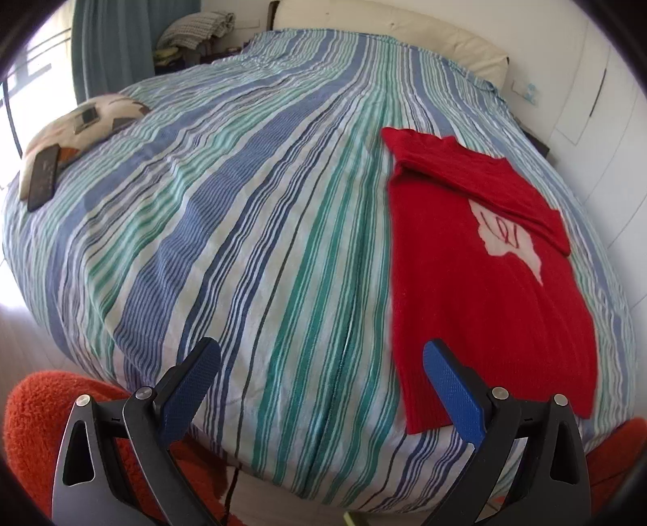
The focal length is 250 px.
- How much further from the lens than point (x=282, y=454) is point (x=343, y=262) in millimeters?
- Roughly 65 millimetres.
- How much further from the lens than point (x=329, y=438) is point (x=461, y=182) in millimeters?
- Roughly 158 millimetres.
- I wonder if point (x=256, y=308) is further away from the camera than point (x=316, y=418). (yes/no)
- Yes.
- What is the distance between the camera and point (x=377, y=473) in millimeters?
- Roughly 139 millimetres.
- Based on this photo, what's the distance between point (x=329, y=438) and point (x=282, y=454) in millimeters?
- Roughly 39 millimetres.
